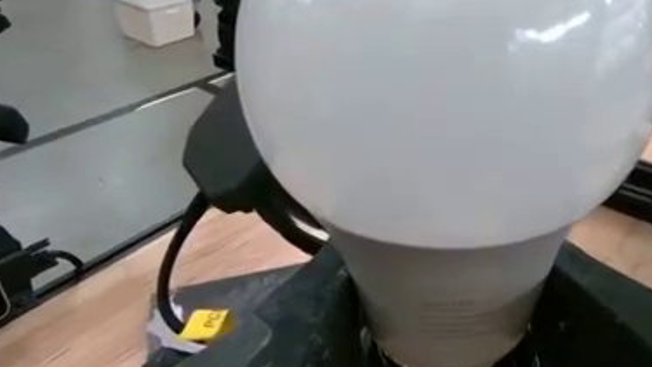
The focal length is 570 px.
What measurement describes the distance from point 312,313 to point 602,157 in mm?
40

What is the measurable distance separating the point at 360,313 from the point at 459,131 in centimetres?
4.5

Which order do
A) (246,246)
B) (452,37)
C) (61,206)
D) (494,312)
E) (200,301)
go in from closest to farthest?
(452,37) → (494,312) → (200,301) → (246,246) → (61,206)

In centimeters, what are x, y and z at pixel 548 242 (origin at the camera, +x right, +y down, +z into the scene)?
(2.8, 0.7, 6.8)

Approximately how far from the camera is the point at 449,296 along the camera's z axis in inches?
2.94

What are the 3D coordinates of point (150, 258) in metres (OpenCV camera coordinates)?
(-0.139, 0.060, 0.473)

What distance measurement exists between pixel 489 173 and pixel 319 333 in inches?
1.11

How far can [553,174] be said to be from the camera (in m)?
0.060

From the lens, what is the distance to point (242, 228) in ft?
1.632

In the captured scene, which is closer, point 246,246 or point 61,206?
point 246,246

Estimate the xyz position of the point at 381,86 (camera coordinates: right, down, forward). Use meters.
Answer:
(0.006, -0.010, 0.059)

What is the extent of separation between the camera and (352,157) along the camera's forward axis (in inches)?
2.50

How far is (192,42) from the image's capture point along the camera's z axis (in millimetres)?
3198

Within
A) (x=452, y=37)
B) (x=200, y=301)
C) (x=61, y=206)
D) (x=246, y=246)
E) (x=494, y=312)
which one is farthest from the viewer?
(x=61, y=206)

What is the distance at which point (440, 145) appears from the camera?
59mm

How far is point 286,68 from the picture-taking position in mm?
64

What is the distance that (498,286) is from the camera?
7.3 cm

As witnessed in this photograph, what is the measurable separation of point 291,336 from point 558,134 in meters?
0.038

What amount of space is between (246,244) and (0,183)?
1930mm

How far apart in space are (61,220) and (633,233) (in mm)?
1790

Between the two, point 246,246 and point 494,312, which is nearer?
point 494,312

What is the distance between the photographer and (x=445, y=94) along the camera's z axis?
0.189ft
